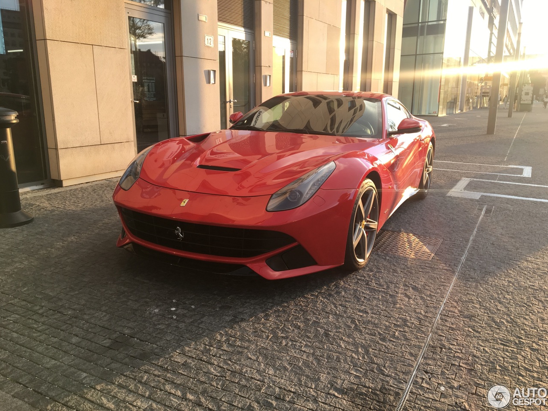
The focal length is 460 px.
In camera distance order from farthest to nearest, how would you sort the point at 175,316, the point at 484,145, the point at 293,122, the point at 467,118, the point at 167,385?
1. the point at 467,118
2. the point at 484,145
3. the point at 293,122
4. the point at 175,316
5. the point at 167,385

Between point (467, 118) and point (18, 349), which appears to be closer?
point (18, 349)

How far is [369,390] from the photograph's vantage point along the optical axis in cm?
211

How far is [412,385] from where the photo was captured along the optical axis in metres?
2.15

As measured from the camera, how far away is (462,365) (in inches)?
90.5

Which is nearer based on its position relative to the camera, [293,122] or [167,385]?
[167,385]

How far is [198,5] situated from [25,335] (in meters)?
7.79

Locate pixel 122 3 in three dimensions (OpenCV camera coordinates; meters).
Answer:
(-2.35, -3.15, 7.15)

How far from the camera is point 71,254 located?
12.3 ft

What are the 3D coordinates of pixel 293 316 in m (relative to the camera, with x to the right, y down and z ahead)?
(0.12, 0.68, 2.80)

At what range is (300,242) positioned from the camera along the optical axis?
114 inches

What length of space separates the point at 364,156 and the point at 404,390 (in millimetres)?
1877

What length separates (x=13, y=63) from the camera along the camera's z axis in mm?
5921

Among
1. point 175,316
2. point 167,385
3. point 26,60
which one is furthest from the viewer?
point 26,60

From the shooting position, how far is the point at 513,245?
416 centimetres

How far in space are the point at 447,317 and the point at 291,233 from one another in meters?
1.09

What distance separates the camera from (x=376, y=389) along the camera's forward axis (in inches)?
83.5

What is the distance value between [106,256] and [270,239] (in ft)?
5.28

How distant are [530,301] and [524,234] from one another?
166cm

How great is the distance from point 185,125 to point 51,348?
22.8 ft

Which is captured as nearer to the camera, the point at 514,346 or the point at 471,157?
the point at 514,346

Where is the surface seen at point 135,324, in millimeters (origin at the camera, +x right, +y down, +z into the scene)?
(-807, 691, 2671)

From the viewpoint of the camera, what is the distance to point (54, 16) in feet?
19.9
